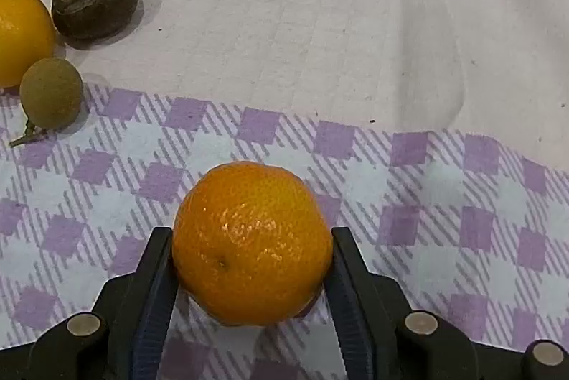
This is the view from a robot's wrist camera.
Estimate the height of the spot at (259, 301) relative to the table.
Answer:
around 2.6 cm
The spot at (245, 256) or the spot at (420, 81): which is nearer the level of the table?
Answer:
the spot at (420, 81)
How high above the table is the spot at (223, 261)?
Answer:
around 3.1 cm
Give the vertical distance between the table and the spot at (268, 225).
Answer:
around 3.3 cm
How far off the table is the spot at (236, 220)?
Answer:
around 3.4 cm
